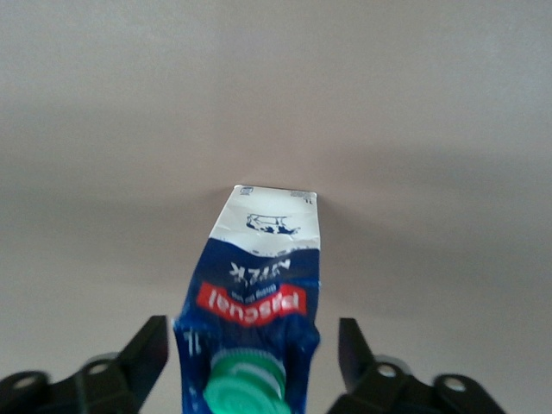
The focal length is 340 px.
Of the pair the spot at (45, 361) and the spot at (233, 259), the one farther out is the spot at (45, 361).
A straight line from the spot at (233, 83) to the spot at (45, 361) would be 15 in long.
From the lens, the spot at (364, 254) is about 12 in away.
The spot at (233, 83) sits 11 in from the camera.
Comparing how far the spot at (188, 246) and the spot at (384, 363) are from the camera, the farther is the spot at (188, 246).
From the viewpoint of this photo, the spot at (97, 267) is 13 in away.
